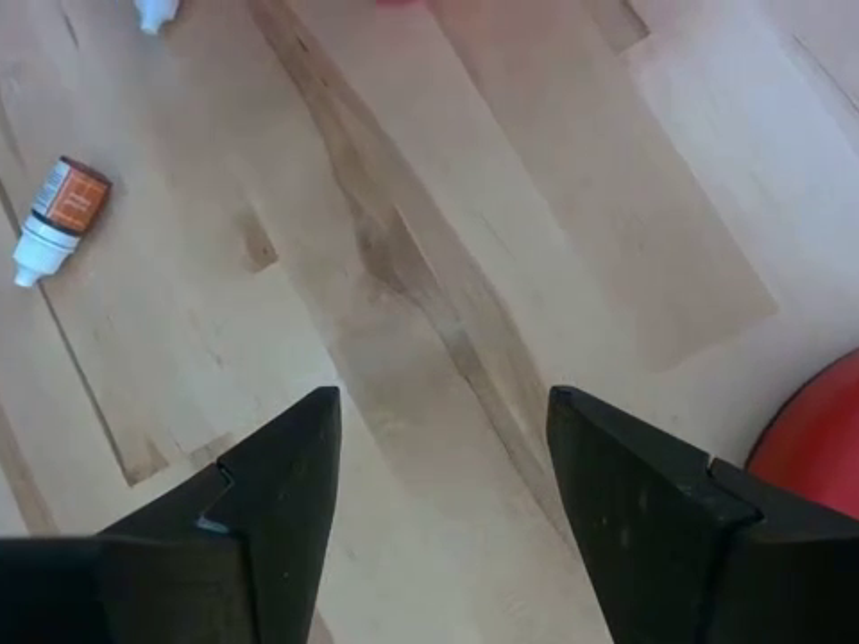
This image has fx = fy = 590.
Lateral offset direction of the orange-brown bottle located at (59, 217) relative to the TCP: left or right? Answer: Left.
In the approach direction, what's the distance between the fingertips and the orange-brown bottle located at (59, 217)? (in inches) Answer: 4.2 inches.
